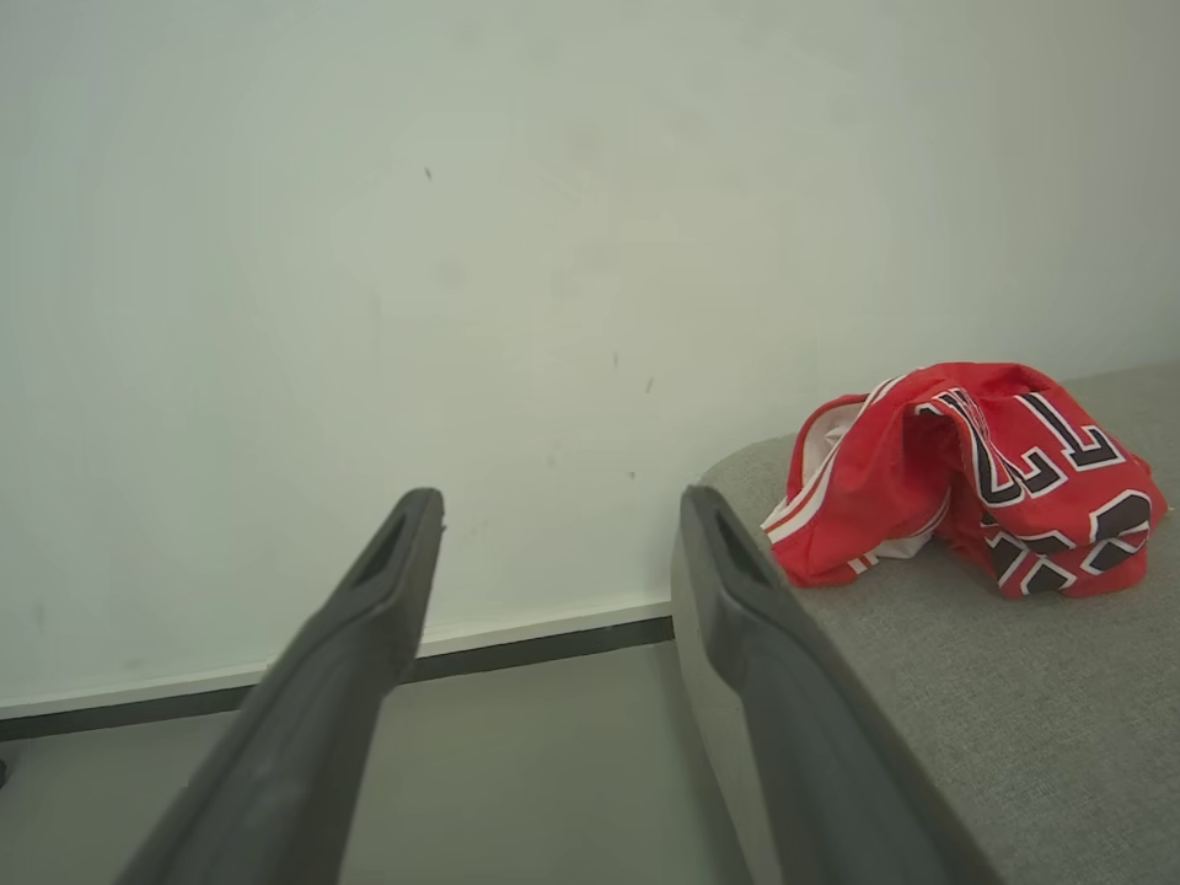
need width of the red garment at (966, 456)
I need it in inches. About 4.1 in.
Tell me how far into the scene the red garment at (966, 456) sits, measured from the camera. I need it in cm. About 26.4 cm.
